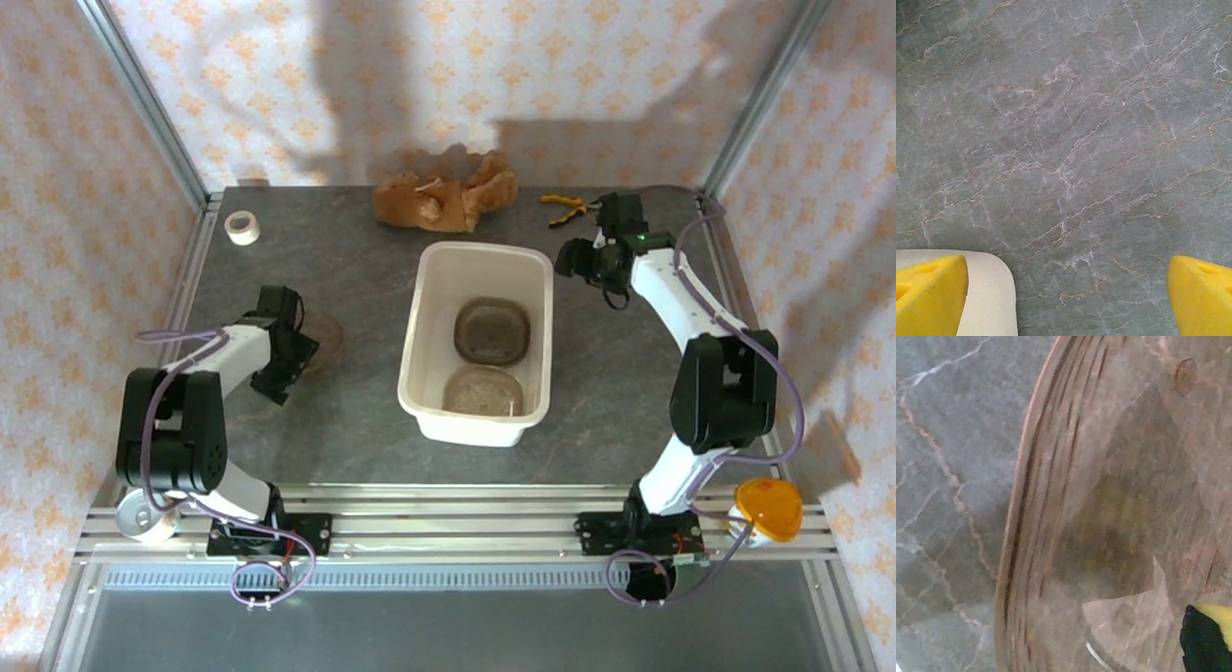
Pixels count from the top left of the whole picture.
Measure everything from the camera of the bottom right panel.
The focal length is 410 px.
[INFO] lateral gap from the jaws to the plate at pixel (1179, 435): Right by 4 centimeters.
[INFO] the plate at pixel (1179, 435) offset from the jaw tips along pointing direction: 2 centimeters.
